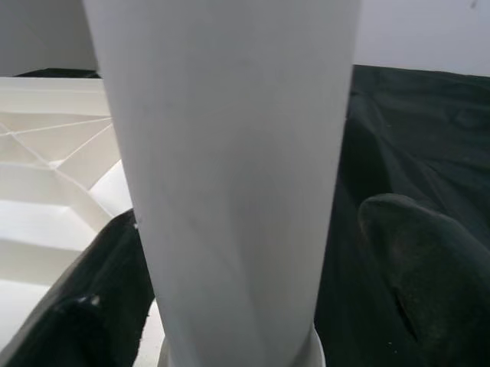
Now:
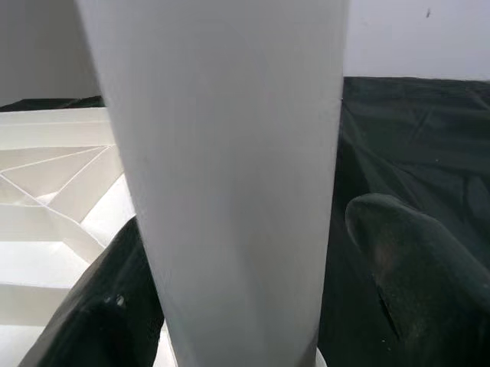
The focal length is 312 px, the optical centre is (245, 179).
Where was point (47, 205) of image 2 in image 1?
[57, 169]
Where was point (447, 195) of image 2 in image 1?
[476, 196]
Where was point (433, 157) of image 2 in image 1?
[463, 156]
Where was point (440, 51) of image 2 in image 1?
[480, 45]
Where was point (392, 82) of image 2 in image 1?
[423, 75]
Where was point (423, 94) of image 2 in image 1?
[455, 90]
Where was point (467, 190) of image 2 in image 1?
out of view
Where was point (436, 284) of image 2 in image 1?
on the gripper
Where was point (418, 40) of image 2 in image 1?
[457, 32]
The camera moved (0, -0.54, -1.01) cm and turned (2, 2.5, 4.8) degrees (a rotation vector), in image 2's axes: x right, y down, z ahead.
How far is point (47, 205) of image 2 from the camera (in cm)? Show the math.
Match in image 1: (57, 169)
Lens distortion: small
Corrected for the turn = (57, 169) rotated by (-2, -2.5, -4.8) degrees = (38, 197)
Parallax in x = 38 - 47 = -9 px, too small to triangulate
Depth by eye ≈ 22.9 cm
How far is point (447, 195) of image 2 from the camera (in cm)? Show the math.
Match in image 1: (476, 196)
Lens distortion: small
Corrected for the turn = (476, 196) rotated by (-2, -2.5, -4.8) degrees = (457, 188)
Parallax in x = 457 - 447 = 10 px
Pixels from centre = 457 - 245 = 212 px
Depth = (focal length × move right - pixels from centre × move ahead) / parallax = (312 × 0 - 212 × (-1.01)) / 10 = (0 - (-214.12)) / 10 = 214.12 / 10 = 21.4 cm
